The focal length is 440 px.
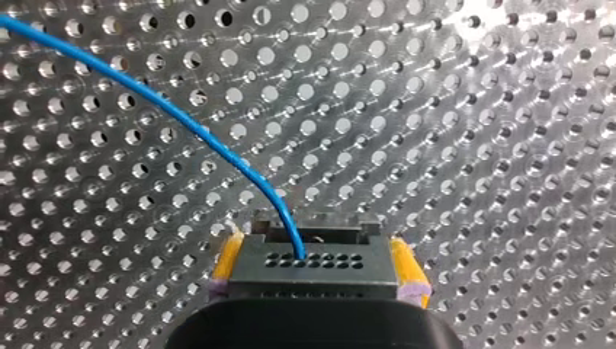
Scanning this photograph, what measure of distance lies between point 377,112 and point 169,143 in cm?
12.0

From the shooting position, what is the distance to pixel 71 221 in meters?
0.272

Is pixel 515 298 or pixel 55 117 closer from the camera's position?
pixel 55 117

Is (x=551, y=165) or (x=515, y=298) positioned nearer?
(x=551, y=165)

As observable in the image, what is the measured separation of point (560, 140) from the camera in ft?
0.819

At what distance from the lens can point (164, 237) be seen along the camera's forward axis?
272 millimetres

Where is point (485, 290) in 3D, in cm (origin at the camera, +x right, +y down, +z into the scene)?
(11.2, 6.6, 28.0)

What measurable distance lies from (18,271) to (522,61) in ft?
1.073

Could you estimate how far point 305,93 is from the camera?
9.58 inches

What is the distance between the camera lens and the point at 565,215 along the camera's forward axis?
0.865 ft

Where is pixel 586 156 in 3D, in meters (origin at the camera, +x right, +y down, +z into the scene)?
(0.159, -0.017, 0.252)

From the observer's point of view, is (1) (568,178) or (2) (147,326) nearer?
(1) (568,178)

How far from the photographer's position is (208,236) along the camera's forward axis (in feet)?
0.888

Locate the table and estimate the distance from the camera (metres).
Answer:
[510, 109], 0.245 metres

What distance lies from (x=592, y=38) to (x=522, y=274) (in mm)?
141

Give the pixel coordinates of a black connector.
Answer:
[313,258]

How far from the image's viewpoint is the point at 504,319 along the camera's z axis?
0.287 metres

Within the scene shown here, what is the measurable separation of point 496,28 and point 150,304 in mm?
266

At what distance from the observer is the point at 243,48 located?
0.236 metres
